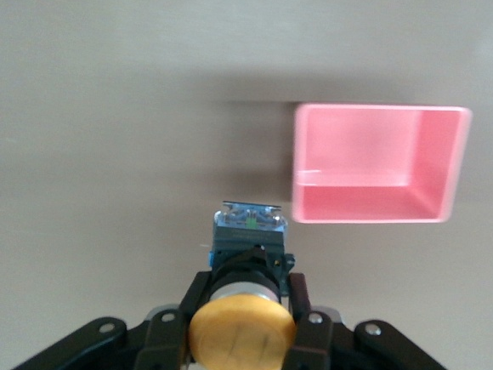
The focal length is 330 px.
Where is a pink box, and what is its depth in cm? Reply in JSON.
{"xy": [374, 215], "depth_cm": 31.5}
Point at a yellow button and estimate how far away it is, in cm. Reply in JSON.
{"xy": [241, 334], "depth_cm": 11.3}
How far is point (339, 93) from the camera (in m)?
0.34
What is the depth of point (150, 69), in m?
0.32
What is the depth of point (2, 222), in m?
0.36
